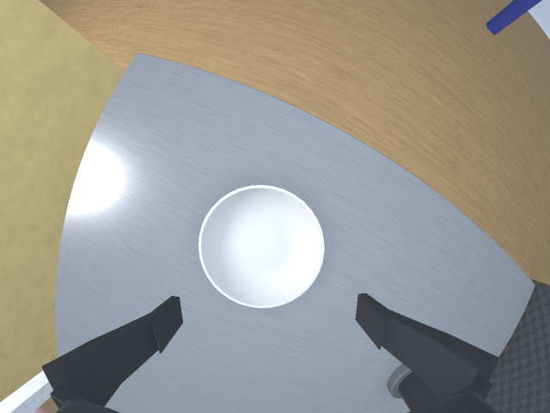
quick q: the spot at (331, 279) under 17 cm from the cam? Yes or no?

no

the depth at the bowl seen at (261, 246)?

about 26 cm

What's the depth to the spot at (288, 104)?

about 26 cm

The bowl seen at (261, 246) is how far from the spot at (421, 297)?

about 24 cm

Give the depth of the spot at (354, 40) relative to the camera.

about 85 cm

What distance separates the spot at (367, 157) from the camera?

about 26 cm

